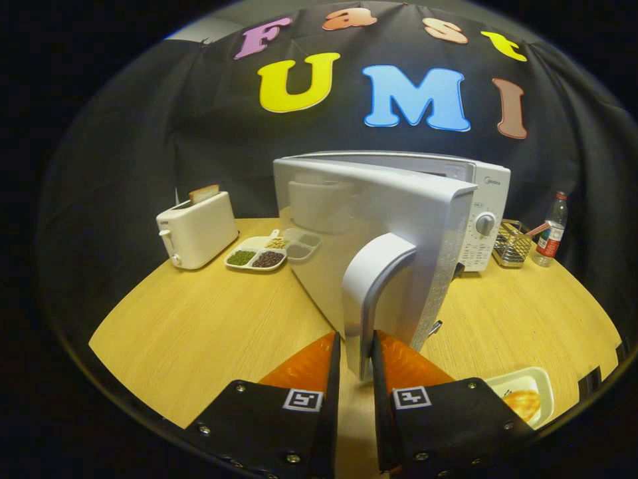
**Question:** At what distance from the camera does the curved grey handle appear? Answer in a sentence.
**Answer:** From the look of it, the curved grey handle is 101 mm from the camera.

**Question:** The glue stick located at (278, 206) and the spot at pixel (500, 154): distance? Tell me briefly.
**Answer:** The camera can't see the glue stick from here.

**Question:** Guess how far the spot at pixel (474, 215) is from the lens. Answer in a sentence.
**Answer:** From the lens, the spot at pixel (474, 215) is about 288 mm away.

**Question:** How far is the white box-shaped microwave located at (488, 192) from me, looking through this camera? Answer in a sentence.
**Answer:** The photo places the white box-shaped microwave located at (488, 192) at a depth of 263 mm.

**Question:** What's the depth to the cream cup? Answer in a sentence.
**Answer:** I don't see the cream cup anywhere in the frame.

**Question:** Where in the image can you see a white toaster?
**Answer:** (197, 229)

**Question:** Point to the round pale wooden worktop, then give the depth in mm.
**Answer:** (203, 332), 296 mm

